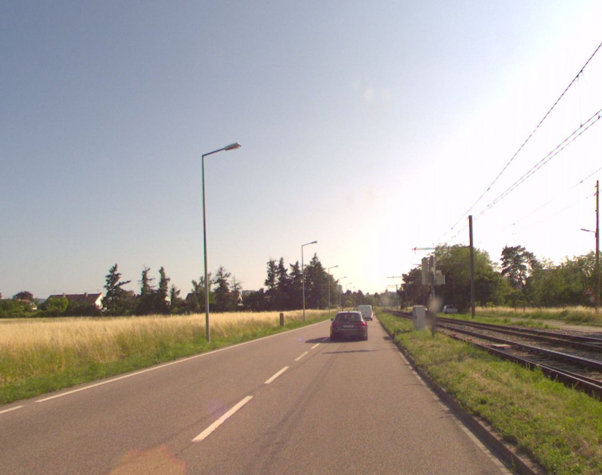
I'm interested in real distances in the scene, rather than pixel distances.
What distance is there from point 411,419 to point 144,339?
13081 millimetres

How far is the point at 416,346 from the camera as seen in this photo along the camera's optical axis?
16.1 meters

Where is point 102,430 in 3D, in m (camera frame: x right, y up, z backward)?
(-2.62, -2.53, -6.17)

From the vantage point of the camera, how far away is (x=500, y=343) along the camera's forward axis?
766 inches

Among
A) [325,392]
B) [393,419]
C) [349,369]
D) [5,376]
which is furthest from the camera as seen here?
[349,369]

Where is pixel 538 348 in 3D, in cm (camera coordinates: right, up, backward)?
(891, -408, -1669)

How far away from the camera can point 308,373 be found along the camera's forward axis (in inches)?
441

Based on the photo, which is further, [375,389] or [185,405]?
[375,389]

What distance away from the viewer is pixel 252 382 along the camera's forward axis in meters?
10.1

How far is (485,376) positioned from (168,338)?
14110 mm

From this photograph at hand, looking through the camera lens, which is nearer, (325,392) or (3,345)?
(325,392)

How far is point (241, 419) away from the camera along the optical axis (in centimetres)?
657

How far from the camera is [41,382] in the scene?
10039mm

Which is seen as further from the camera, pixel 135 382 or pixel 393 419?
pixel 135 382

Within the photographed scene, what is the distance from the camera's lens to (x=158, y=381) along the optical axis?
1060 cm

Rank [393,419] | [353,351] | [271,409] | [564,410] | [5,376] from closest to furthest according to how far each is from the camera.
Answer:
[564,410] → [393,419] → [271,409] → [5,376] → [353,351]

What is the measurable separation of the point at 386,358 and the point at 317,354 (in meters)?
2.85

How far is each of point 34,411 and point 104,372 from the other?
3997mm

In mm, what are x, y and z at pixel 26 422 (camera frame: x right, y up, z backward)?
(-3891, -2625, -6746)

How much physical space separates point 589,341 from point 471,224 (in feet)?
103

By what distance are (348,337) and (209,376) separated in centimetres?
1156

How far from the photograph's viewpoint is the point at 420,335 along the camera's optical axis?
68.4 feet

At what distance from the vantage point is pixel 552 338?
21.1 m
